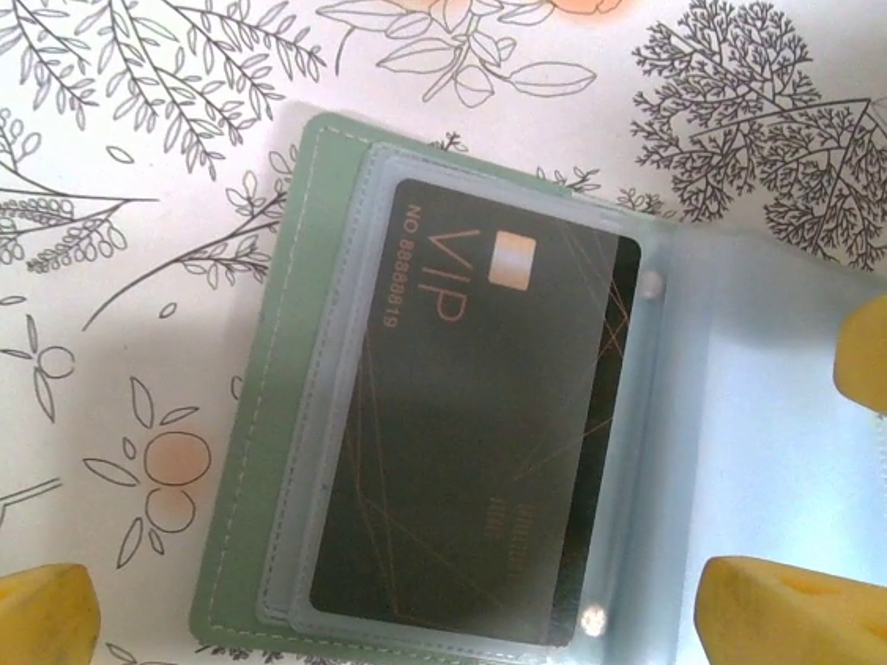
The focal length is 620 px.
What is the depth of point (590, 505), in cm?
12.4
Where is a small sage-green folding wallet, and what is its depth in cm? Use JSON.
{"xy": [342, 166], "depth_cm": 12.7}
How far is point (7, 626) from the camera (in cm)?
7.4
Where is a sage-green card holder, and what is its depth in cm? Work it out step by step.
Pixel: (511, 602)
Endpoints: (245, 375), (637, 430)
Apparent size = √((637 - 245)² + (430 - 375)²) = 396 px
Real size ≈ 8.1 cm
Depth = focal length · real size / apparent size = 620 · 8.1 / 396 = 12.7 cm
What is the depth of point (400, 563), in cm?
11.7
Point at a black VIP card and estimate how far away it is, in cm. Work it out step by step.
Pixel: (457, 531)
Endpoints: (438, 630), (522, 209)
Apparent size = √((522 - 438)² + (630 - 209)²) = 429 px
Real size ≈ 8.6 cm
Depth = focal length · real size / apparent size = 620 · 8.6 / 429 = 12.4 cm
